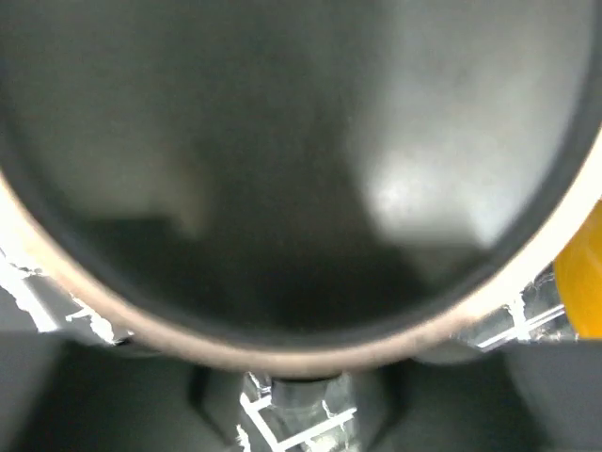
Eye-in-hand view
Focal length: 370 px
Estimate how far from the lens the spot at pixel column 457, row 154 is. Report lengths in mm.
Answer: 64
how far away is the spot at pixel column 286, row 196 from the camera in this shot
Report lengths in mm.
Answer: 63
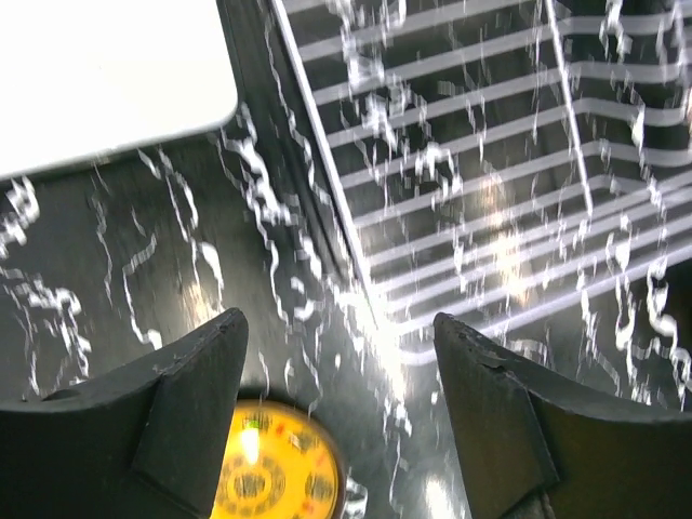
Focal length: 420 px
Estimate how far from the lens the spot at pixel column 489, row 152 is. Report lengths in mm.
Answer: 335
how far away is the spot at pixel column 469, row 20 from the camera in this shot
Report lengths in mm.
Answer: 318
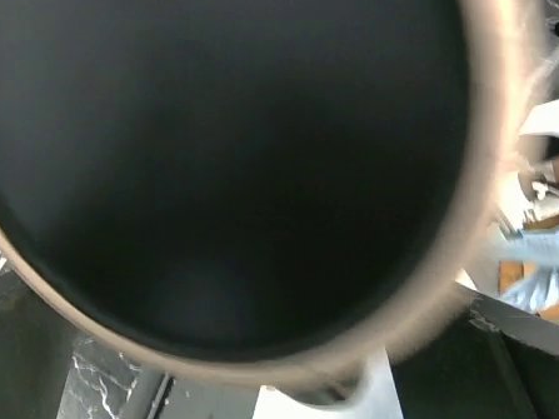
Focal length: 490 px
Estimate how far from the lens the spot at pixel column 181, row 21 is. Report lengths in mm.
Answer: 68
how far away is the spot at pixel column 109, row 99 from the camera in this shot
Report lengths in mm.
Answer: 76
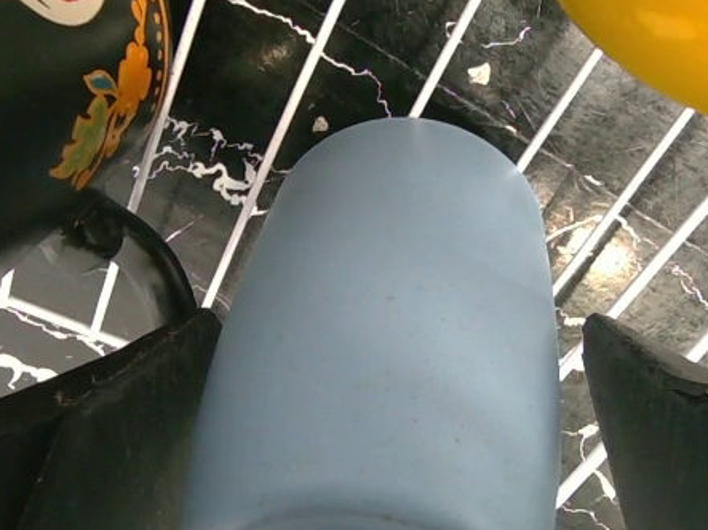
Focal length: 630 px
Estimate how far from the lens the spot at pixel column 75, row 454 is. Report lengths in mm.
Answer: 89
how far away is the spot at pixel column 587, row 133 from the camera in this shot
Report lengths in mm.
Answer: 176
